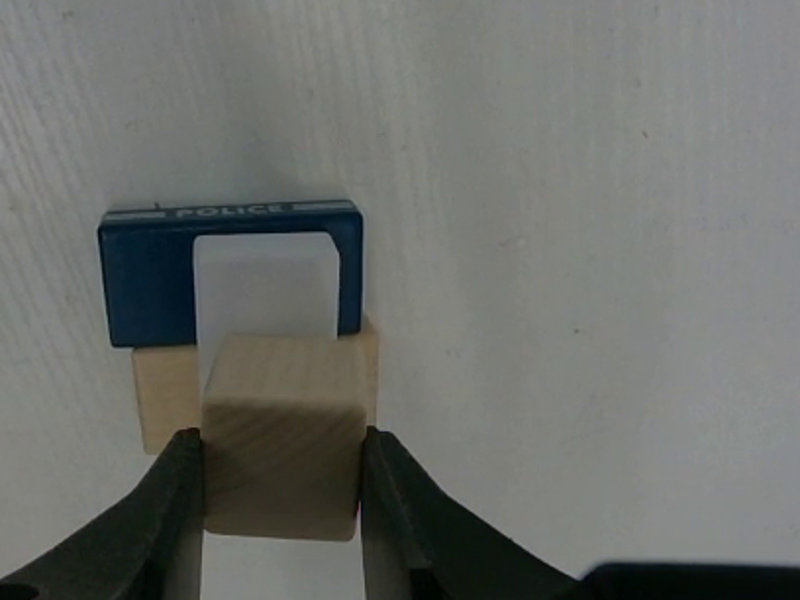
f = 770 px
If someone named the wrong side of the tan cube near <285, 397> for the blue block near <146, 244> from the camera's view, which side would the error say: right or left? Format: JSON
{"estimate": "right"}

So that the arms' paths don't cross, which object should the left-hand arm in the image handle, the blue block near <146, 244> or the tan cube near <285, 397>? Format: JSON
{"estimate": "the blue block"}

